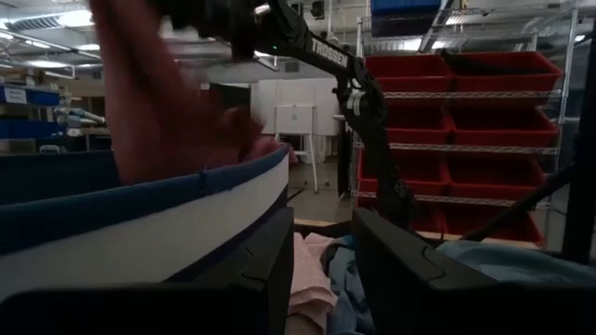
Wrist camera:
Measured from the camera, the point at column 536, row 136 is 1.89 m away.
Of the point at column 93, row 128 and the point at column 393, row 114, the camera is farther from the point at column 93, row 128.
The photo places the point at column 458, row 180 at a depth of 2.11 m.
The point at column 553, row 126 lies at roughly 1.91 m from the camera.
The distance between the camera and the point at column 497, row 85 comes out to 1.93 m.
